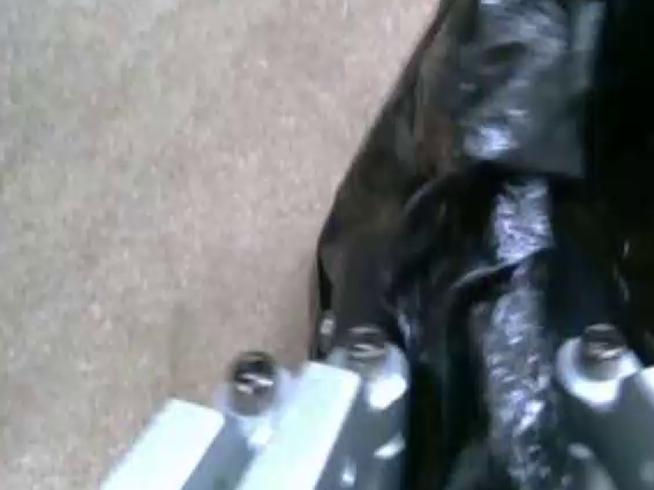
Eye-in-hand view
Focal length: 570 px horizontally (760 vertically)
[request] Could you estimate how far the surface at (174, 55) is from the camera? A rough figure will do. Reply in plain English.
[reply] Around 36 cm.
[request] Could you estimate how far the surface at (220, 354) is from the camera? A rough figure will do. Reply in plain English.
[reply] Around 33 cm.
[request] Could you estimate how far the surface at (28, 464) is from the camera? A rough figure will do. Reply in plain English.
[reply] Around 31 cm.
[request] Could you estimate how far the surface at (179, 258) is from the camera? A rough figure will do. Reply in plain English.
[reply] Around 34 cm.
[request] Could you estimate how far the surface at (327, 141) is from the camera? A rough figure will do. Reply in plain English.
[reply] Around 36 cm.
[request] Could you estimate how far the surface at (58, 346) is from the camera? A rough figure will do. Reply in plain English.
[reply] Around 32 cm.
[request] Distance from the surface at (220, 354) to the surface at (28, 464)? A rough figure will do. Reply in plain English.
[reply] I'd say 10 cm.
